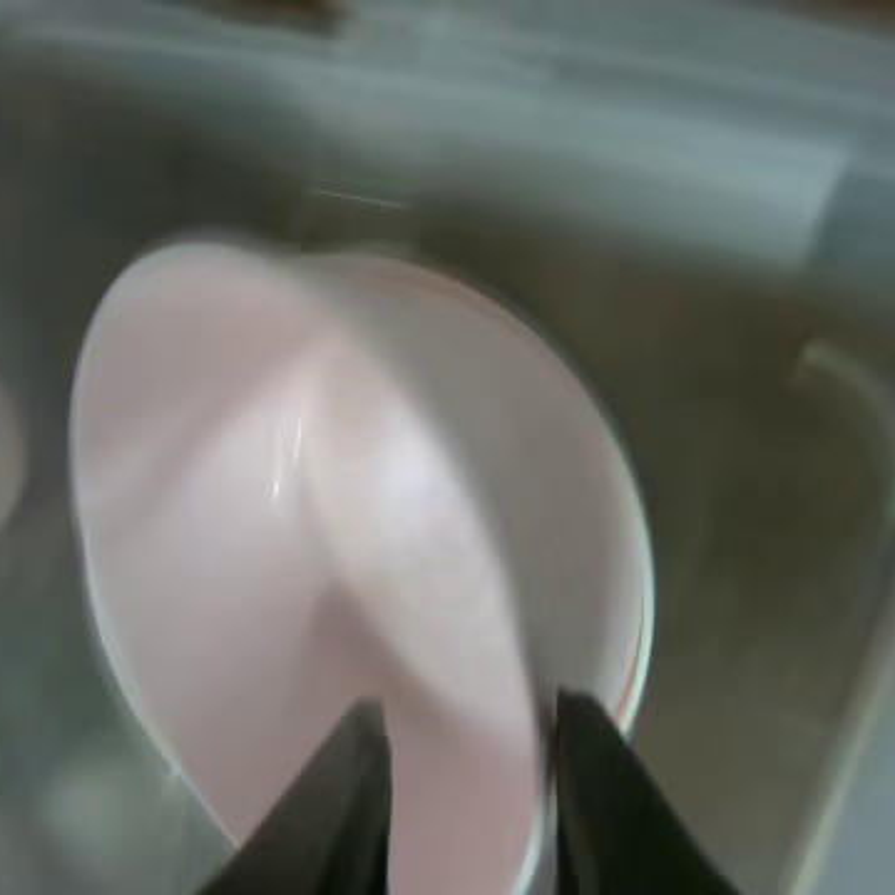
up-down alignment to the container at 871,249, tool frame ... Up 1.6 in.
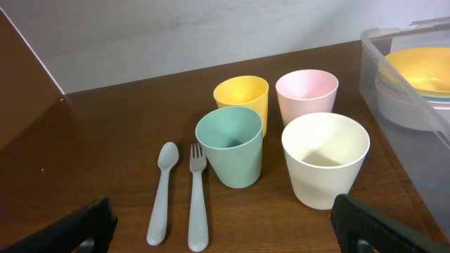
up-down alignment to the grey plastic fork at 197,235, tool frame ... Down 5.6 in.
